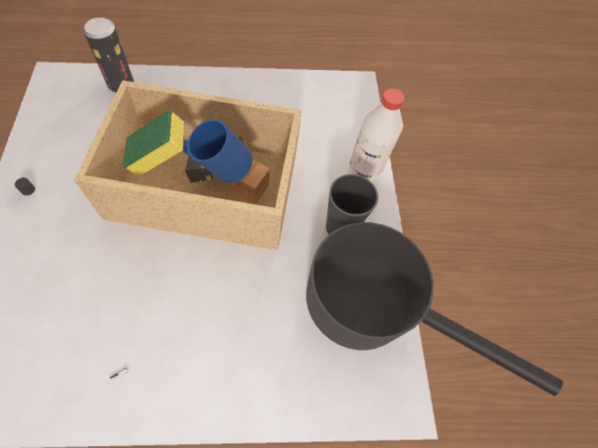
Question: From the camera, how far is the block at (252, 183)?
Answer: 26 inches

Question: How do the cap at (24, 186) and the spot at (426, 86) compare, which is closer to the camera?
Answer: the cap at (24, 186)

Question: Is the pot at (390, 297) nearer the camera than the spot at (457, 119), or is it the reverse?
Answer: the pot at (390, 297)

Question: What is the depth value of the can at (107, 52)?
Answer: 28 inches

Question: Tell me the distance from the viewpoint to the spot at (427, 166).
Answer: 64 inches

